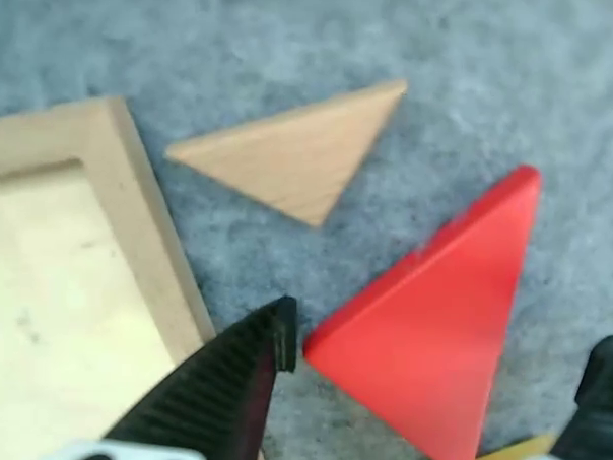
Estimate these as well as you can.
Input: What's the range from the camera to the plain wooden triangle located at (293,154)?
[A] 8.8 centimetres
[B] 13.3 centimetres
Output: A
Input: Compute the depth of the red triangle located at (445,307) in camera coordinates.
[A] 10.3 centimetres
[B] 5.6 centimetres
Output: A
Input: Give me the depth of the surface at (301,26).
[A] 8.6 centimetres
[B] 5.8 centimetres
[C] 3.8 centimetres
[D] 2.6 centimetres
Output: A
Input: The surface at (98,451) — depth?
[A] 7.3 centimetres
[B] 11.9 centimetres
Output: A
